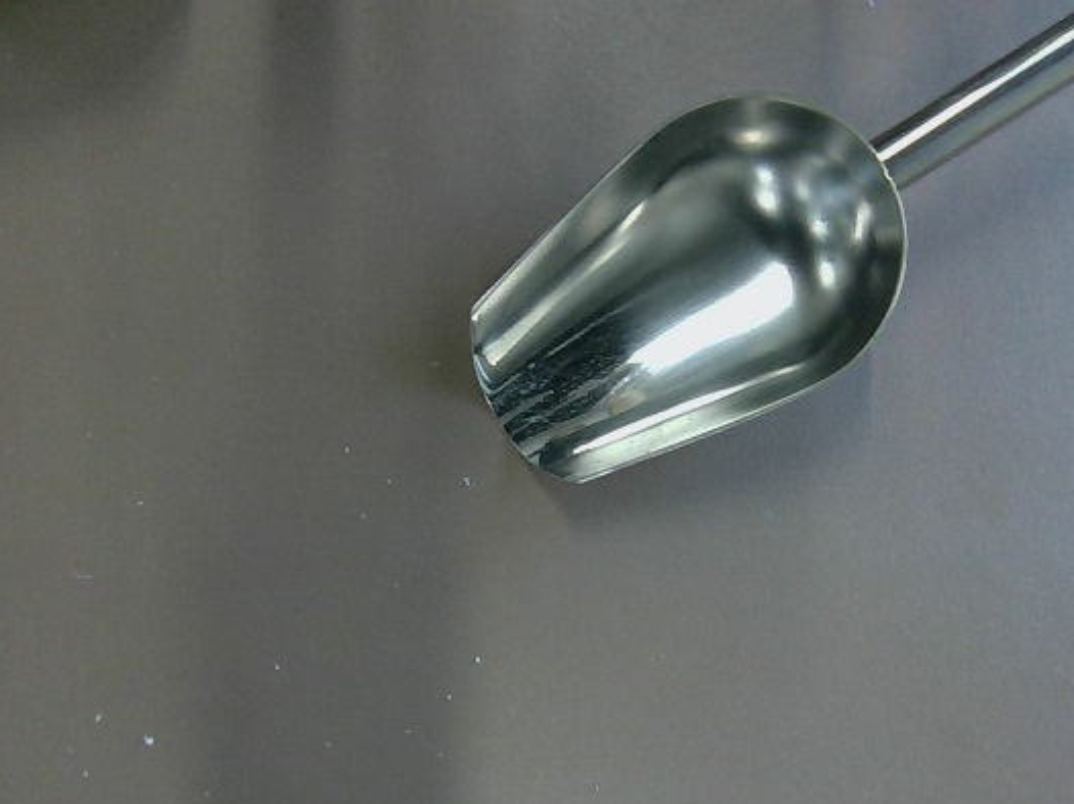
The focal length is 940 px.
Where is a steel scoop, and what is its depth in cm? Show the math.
Position in the image: (729, 266)
Opposite edges: (739, 98), (895, 301)
Span in pixels = sqrt((895 - 739)^2 + (301 - 98)^2) = 256 px
Real span ≈ 8.0 cm
Depth = focal length * real span / span in pixels = 940 * 8.0 / 256 = 29.4 cm
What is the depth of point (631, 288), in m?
0.313
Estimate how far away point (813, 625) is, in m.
0.334
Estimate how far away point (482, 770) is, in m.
0.331
